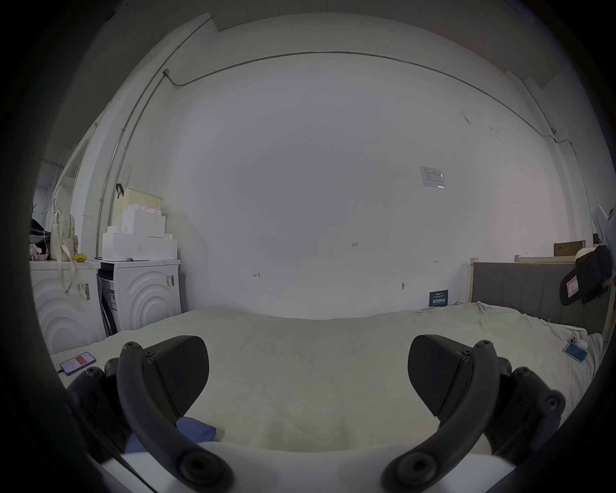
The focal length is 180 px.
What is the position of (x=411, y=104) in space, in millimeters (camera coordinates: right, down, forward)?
(957, -1324, 1162)

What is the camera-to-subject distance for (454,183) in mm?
1107

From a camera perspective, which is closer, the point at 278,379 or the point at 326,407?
the point at 326,407

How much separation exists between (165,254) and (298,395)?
122.0 centimetres

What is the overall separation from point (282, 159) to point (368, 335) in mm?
1237

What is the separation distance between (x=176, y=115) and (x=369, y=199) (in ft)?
7.466

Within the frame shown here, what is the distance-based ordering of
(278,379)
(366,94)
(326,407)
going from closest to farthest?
(326,407)
(278,379)
(366,94)

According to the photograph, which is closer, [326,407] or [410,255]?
[326,407]

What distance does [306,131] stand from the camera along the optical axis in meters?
1.211

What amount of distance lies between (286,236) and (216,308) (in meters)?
0.717

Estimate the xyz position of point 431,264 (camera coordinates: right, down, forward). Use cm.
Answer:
(86.5, 12.2, 109.9)

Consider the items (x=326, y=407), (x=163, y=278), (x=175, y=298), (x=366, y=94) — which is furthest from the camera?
(x=366, y=94)

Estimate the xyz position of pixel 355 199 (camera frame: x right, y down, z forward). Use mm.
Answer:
(314, -317, 1159)

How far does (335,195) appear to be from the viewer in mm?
1169

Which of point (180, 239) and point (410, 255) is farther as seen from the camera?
point (180, 239)

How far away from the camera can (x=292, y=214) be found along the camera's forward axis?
1.185m

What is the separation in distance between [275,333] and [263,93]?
6.360 feet

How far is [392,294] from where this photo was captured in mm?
1107

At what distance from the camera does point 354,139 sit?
118.2 centimetres

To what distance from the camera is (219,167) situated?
1252 millimetres

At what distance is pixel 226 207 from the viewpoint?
1.226 meters

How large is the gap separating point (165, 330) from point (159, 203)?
101.9cm

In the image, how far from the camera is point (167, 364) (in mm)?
51
